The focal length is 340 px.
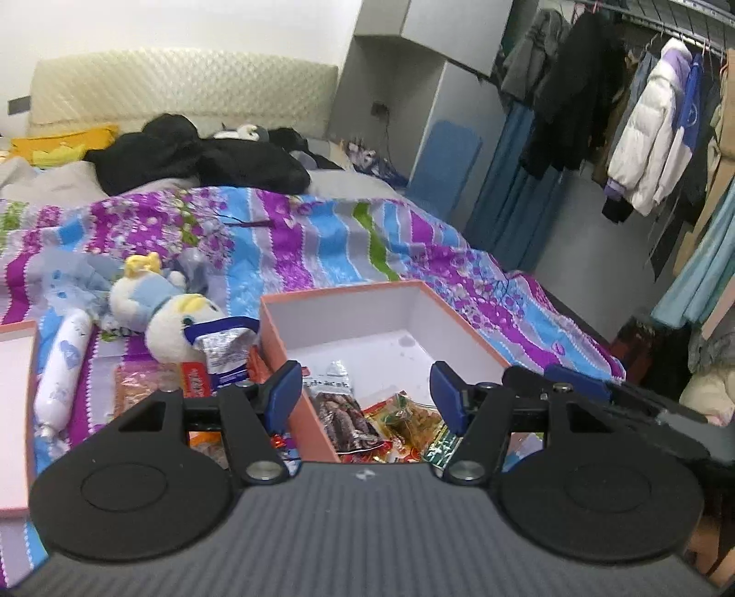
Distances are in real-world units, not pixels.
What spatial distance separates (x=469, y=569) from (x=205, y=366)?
0.44 m

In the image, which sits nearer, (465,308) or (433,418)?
(433,418)

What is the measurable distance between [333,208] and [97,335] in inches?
25.07

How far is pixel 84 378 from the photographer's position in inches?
14.91

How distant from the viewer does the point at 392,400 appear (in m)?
0.51

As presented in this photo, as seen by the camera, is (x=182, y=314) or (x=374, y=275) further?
(x=374, y=275)

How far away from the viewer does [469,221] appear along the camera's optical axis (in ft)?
8.47

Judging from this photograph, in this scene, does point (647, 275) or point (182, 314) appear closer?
point (182, 314)

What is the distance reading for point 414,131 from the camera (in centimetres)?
196.8

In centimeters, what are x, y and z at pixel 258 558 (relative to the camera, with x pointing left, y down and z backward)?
(1.6, 4.0, -3.7)

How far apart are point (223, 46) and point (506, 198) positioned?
7.065 ft

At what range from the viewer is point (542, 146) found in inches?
50.38

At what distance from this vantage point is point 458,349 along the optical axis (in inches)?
22.71

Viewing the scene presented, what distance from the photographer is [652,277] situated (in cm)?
111.9

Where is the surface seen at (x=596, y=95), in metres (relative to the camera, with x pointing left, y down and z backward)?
(-0.980, -0.826, -1.050)

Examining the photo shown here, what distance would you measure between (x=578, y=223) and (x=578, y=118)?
42.15 inches

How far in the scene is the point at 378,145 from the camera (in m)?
2.22
